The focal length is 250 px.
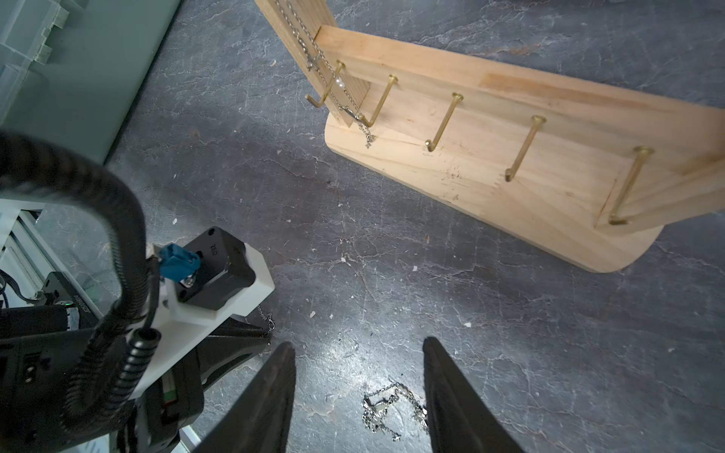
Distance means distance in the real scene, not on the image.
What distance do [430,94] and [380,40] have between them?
43mm

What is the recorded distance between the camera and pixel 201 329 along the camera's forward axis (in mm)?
151

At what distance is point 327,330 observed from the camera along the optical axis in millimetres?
227

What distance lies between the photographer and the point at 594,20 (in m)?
0.199

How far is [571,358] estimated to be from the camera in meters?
0.167

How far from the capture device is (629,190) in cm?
10.6

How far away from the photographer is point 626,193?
0.106m

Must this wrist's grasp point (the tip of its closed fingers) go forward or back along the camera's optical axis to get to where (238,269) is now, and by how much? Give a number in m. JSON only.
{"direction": "forward", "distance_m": 0.048}

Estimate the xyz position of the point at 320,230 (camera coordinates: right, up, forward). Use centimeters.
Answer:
(-3.5, -1.0, 24.8)

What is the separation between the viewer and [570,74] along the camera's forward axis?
0.198 metres

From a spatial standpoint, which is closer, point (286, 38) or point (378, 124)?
point (286, 38)

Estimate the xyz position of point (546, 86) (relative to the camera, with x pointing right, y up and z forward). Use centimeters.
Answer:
(8.7, 5.7, 11.6)

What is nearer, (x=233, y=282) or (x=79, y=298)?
(x=233, y=282)

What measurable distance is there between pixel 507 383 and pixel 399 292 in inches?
3.61

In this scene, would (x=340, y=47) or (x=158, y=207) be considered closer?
(x=340, y=47)

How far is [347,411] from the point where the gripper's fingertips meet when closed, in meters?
0.149

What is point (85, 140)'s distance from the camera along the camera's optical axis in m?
0.372

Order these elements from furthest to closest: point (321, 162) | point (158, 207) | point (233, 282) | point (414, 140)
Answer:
point (158, 207), point (321, 162), point (414, 140), point (233, 282)

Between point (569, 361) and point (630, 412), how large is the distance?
3.6cm

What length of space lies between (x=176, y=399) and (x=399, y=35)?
33.3 centimetres

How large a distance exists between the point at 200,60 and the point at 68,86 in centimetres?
16.8

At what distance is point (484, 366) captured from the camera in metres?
0.182

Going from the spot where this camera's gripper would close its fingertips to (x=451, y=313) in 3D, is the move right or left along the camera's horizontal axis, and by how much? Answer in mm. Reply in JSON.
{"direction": "right", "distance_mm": 73}

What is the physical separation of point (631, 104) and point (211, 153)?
37.2 cm

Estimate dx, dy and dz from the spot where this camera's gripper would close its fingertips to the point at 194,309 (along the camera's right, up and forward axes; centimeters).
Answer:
(-9.3, 0.2, 5.0)

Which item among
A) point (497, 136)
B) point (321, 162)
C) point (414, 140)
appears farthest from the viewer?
point (321, 162)

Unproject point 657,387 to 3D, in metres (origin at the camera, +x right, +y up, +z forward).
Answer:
(0.179, -0.094, 0.151)
